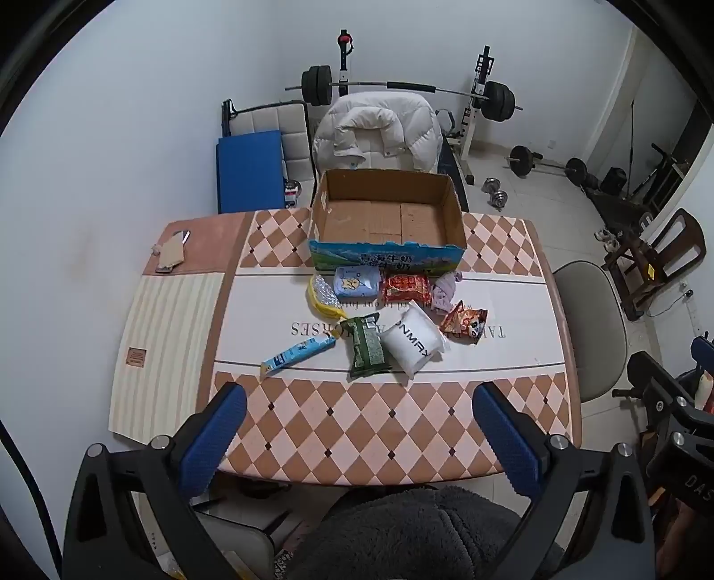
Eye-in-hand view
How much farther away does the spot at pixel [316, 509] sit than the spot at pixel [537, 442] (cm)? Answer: About 81.5 cm.
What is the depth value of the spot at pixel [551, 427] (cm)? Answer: About 45.4 cm.
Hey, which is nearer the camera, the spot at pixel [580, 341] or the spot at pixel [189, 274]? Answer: The spot at pixel [580, 341].
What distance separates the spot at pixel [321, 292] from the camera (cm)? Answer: About 60.2 cm.
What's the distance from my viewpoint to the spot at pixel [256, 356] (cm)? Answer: About 54.4 cm.
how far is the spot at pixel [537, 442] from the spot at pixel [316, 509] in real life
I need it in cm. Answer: About 117.7 cm.
